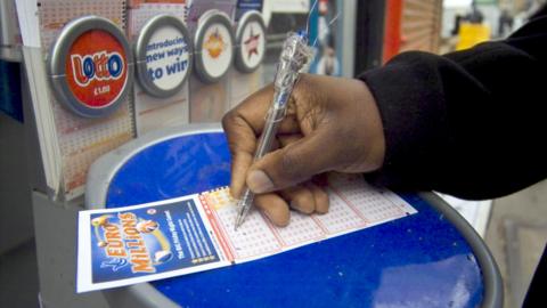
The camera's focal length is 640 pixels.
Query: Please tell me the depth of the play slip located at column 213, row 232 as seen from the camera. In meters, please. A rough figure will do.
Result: 0.40
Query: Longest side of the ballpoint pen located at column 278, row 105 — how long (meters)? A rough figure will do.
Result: 0.13
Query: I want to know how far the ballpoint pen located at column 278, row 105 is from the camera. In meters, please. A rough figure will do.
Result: 0.42
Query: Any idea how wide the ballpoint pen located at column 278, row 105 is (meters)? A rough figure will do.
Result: 0.01
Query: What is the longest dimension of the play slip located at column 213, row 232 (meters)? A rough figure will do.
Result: 0.21
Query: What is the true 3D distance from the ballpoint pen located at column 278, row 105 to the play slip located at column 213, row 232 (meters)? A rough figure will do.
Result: 0.09
